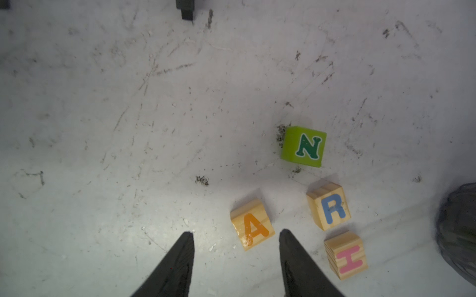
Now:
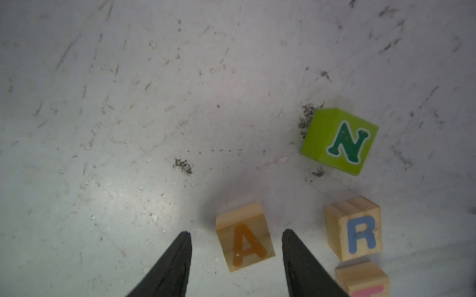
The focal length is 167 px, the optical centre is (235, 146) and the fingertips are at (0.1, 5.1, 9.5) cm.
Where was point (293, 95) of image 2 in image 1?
[270, 120]
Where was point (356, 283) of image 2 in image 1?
[338, 246]
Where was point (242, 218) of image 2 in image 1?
[248, 209]
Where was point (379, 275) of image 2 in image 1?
[355, 238]
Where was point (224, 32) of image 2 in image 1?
[218, 89]
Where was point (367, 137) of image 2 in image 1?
[320, 141]
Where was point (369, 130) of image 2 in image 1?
[320, 136]
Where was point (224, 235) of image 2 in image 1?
[237, 224]
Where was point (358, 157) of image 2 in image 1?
[317, 155]
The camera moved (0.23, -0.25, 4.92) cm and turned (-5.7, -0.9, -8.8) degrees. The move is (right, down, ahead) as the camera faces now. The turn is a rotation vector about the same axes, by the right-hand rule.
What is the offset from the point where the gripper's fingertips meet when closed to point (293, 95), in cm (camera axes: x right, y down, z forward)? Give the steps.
In image 1: (270, 120)
Lens distortion: small
Without the rotation = (270, 120) rotated by (5.7, 0.9, 8.8) degrees = (278, 109)
Shift in x = 278 − 293 = -15 px
Pixels from centre = 278 − 235 = 43 px
Depth = (focal length × move right − pixels from centre × move ahead) / shift = (167 × 0.23 − 43 × 4.92) / (-15) = (38.41 − 211.56) / (-15) = -173.15 / (-15) = 11.5 cm
Right of the camera ≈ 4.1 cm
Down from the camera ≈ -3.3 cm
From the fingertips = (right, down, depth) − fingertips = (4.1, -3.3, 11.5) − (0.1, 5.1, 9.5) = (4.0, -8.4, 2.0) cm
Between the fingers? no
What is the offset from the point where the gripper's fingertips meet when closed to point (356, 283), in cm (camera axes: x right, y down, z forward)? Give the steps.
In image 1: (338, 246)
Lens distortion: small
Without the rotation = (338, 246) rotated by (5.7, 0.9, 8.8) degrees = (321, 239)
Shift in y = 239 − 283 = -44 px
Pixels from centre = 239 − 146 = 93 px
Depth = (focal length × move down − pixels from centre × move ahead) / shift = (167 × (-0.25) − 93 × 4.92) / (-44) = (-41.75 − 457.56) / (-44) = -499.31 / (-44) = 11.3 cm
Right of the camera ≈ 8.2 cm
Down from the camera ≈ 8.7 cm
From the fingertips = (right, down, depth) − fingertips = (8.2, 8.7, 11.3) − (0.1, 5.1, 9.5) = (8.1, 3.6, 1.8) cm
Between the fingers? no
